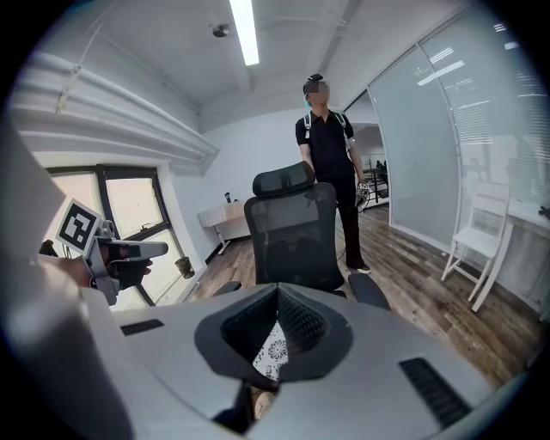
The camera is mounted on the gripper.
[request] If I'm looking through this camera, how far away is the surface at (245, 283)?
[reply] 1.4 meters
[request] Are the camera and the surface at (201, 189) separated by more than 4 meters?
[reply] no
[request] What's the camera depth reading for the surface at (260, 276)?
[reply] 0.7 meters
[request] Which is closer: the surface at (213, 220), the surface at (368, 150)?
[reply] the surface at (213, 220)
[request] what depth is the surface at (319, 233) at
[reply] 0.6 meters
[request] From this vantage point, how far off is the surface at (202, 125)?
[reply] 2.1 meters
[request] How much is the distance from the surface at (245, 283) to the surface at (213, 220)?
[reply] 1.2 meters
